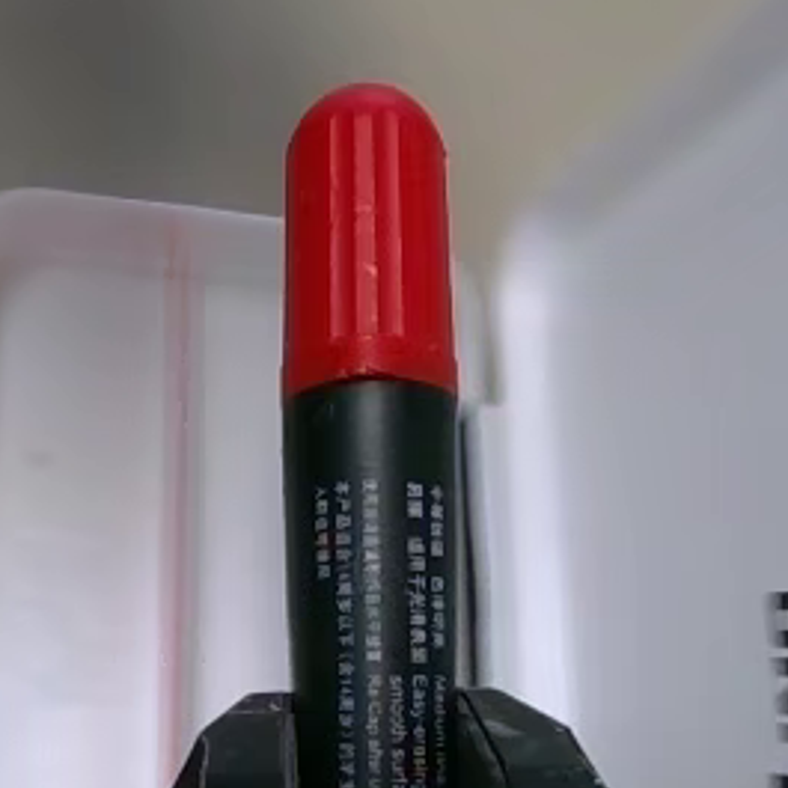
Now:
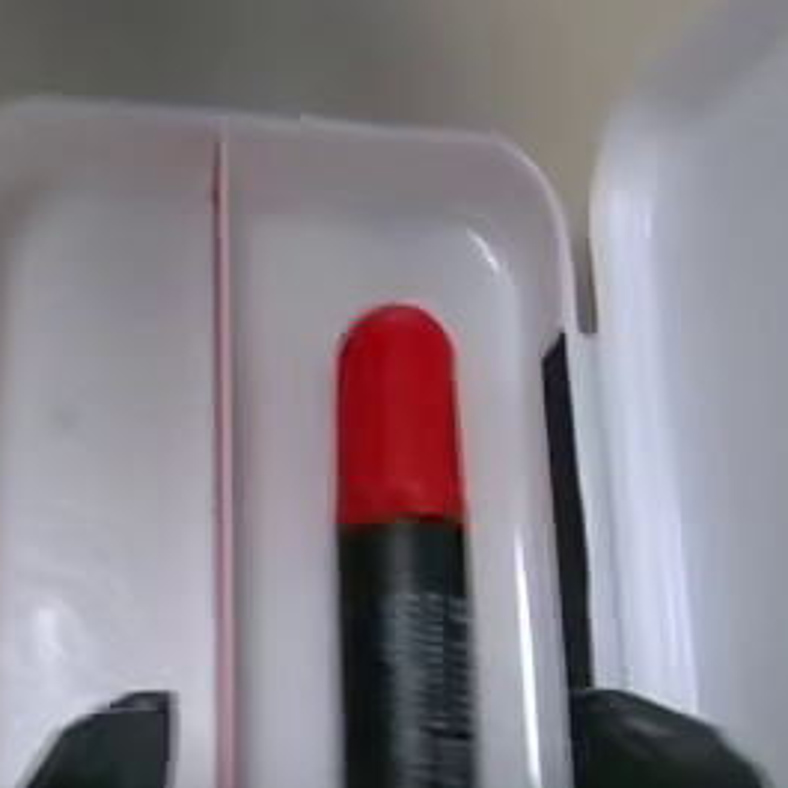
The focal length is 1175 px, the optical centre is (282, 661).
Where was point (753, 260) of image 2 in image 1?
[623, 351]
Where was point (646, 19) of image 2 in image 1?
[552, 135]
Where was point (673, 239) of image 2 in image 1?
[562, 328]
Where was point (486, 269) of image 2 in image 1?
hidden
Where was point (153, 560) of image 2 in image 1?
[113, 586]
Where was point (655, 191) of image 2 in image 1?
[549, 287]
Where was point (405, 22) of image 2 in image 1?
hidden
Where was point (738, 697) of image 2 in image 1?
[604, 714]
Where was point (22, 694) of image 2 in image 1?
out of view
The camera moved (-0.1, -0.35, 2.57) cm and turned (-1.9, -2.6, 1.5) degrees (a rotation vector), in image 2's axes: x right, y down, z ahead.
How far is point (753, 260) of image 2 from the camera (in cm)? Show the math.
Same point in image 1: (623, 351)
Lens distortion: small
Without the rotation = (623, 351) rotated by (1.9, 2.6, -1.5) degrees = (676, 294)
Shift in x = 676 - 753 = -77 px
Pixels from centre = 676 - 282 = 394 px
Depth = (focal length * move right - pixels from centre * move ahead) / shift = (1175 * (-0.1) - 394 * 2.57) / (-77) = (-117.5 - 1012.58) / (-77) = -1130.08 / (-77) = 14.7 cm
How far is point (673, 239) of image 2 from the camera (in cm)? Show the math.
Same point in image 1: (562, 328)
Lens distortion: small
Without the rotation = (562, 328) rotated by (1.9, 2.6, -1.5) degrees = (613, 273)
Shift in x = 613 - 673 = -60 px
Pixels from centre = 613 - 282 = 331 px
Depth = (focal length * move right - pixels from centre * move ahead) / shift = (1175 * (-0.1) - 331 * 2.57) / (-60) = (-117.5 - 850.67) / (-60) = -968.17 / (-60) = 16.1 cm
